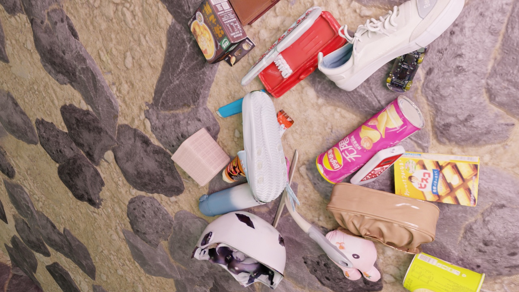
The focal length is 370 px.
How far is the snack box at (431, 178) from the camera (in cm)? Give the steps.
Opposite edges: (394, 175), (478, 182)
Real span across the view ≈ 15.6 cm
Span in the image = √((478 − 394)² + (182 − 175)²) = 84 px
Distance = focal length × real span / span in the image = 370 × 15.6 / 84 = 68.7 cm
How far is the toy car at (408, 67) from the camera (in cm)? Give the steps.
Opposite edges: (422, 47), (401, 92)
Real span across the view ≈ 8.4 cm
Span in the image = √((422 − 401)² + (92 − 47)²) = 50 px
Distance = focal length × real span / span in the image = 370 × 8.4 / 50 = 62.2 cm
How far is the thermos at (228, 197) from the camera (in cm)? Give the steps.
Opposite edges: (198, 206), (265, 203)
Real span across the view ≈ 17.5 cm
Span in the image = √((265 − 198)² + (206 − 203)²) = 67 px
Distance = focal length × real span / span in the image = 370 × 17.5 / 67 = 96.6 cm
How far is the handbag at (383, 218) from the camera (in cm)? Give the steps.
Opposite edges: (326, 206), (435, 232)
Real span across the view ≈ 22.0 cm
Span in the image = √((435 − 326)² + (232 − 206)²) = 112 px
Distance = focal length × real span / span in the image = 370 × 22.0 / 112 = 72.7 cm
